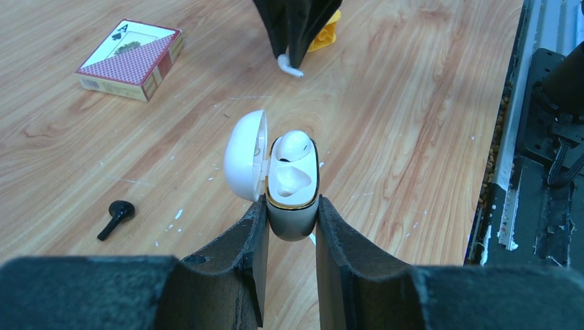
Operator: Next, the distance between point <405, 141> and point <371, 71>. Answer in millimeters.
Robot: 102 millimetres
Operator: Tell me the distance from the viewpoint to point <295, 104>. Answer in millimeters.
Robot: 304 millimetres
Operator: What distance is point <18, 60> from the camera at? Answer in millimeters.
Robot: 300 millimetres
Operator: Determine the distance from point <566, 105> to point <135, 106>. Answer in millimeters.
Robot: 441 millimetres
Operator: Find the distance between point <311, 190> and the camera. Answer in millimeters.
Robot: 121 millimetres
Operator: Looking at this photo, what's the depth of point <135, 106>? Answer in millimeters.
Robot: 282 millimetres
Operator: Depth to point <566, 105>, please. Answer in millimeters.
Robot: 312 millimetres
